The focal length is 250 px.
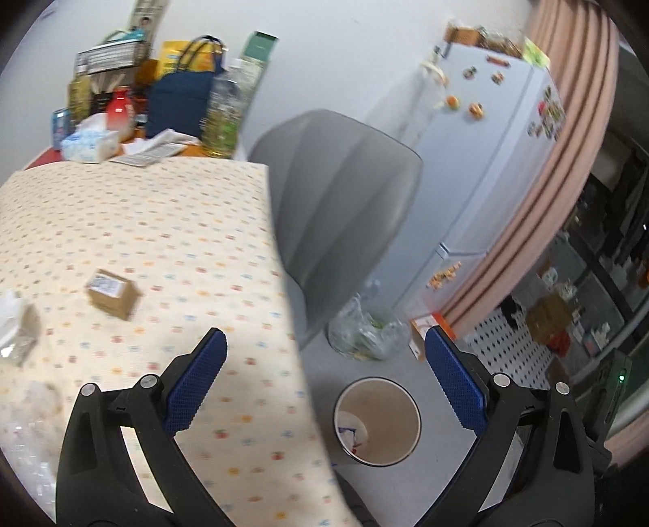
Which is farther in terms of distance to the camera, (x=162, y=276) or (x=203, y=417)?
(x=162, y=276)

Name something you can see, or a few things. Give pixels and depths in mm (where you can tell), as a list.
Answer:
- small cardboard box (114,294): 161 mm
- waste bin (410,410): 543 mm
- flat greyish packet (24,337)
- worktop (142,227): 264 mm
- white tissue (10,316)

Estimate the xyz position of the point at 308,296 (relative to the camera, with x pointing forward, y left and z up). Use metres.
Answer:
(0.657, 0.043, -0.098)

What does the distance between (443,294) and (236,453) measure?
4.115 feet

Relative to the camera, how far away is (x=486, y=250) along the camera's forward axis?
107.3cm

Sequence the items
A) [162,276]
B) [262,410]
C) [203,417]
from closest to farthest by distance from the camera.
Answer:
[203,417] < [262,410] < [162,276]

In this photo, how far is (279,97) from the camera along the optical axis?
79.1 centimetres

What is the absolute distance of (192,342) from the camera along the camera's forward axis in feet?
0.632

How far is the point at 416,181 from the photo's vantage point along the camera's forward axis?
485mm

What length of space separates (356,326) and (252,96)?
0.984 meters

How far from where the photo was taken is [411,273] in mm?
1055

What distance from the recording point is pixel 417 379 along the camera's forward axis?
1.088 m

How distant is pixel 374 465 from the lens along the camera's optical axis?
396 millimetres

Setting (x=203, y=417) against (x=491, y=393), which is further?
(x=203, y=417)

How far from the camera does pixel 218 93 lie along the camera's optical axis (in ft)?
1.312

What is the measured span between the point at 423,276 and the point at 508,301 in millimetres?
1847

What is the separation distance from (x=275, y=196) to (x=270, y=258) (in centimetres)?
41.0

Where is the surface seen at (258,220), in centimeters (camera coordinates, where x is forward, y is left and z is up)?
(36.6, 9.9, 5.9)
